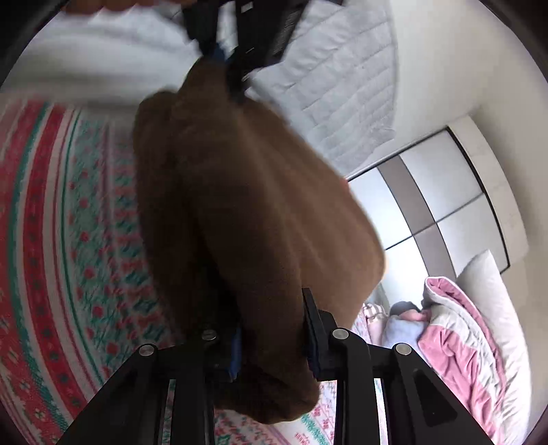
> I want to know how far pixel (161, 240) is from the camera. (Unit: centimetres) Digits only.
8.1
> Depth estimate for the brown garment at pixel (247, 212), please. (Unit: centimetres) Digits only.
7.3
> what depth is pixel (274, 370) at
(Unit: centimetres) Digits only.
7.5
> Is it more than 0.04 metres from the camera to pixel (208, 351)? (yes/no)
Yes.
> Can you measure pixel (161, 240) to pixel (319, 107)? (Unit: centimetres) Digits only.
76.9
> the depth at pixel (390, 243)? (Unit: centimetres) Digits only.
183.8
